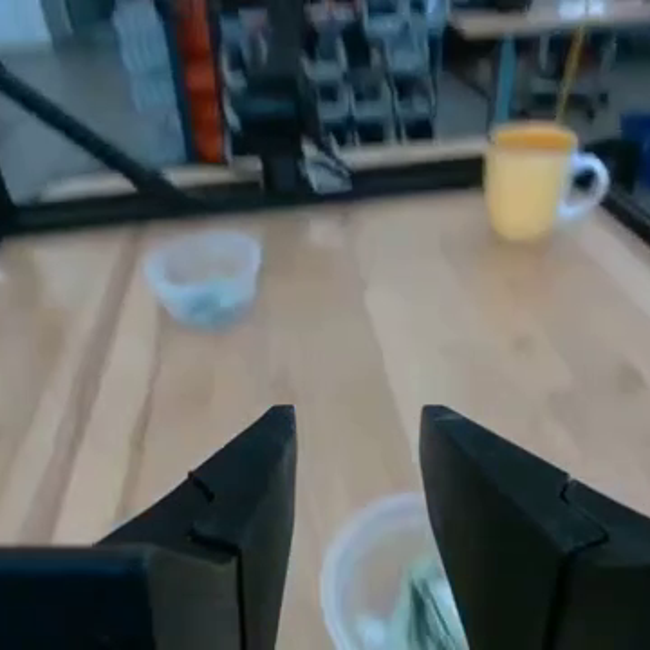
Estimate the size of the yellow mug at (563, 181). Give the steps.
Physical span ≈ 11.8 cm
Edge pixels: (484, 181), (609, 181)
Span in the image = 609 - 484 = 125 px
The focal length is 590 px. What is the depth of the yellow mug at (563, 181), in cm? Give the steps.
Distance = focal length * physical span / span in the image = 590 * 11.8 / 125 = 55.7 cm
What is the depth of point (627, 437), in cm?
39.2
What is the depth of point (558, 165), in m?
0.549
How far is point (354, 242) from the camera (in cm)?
64.4
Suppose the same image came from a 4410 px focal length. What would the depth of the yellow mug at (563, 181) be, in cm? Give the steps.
Distance = focal length * physical span / span in the image = 4410 * 11.8 / 125 = 416.3 cm
